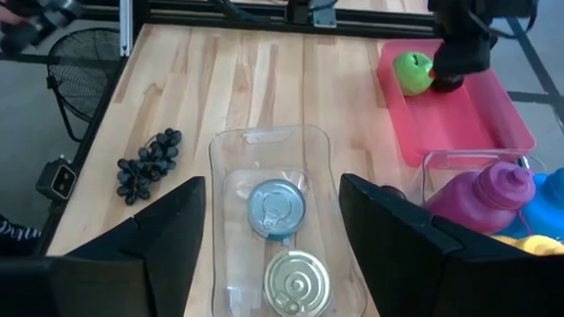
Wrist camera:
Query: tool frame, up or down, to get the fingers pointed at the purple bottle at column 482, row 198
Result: Down
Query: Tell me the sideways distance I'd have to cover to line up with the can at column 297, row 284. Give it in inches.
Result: Right by 1.9 in
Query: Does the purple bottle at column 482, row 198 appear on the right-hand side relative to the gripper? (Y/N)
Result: Y
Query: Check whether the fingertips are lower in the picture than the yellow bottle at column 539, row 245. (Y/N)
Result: N
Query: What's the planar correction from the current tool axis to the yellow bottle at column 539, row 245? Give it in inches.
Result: Right by 10.1 in / down by 5.5 in
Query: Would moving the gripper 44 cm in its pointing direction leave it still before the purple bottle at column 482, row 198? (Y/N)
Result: N
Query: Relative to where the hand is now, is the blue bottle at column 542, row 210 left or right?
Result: Right
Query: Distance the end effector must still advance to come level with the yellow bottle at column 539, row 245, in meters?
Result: 0.144 m
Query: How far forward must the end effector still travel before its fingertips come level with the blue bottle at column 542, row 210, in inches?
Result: 8.2 in
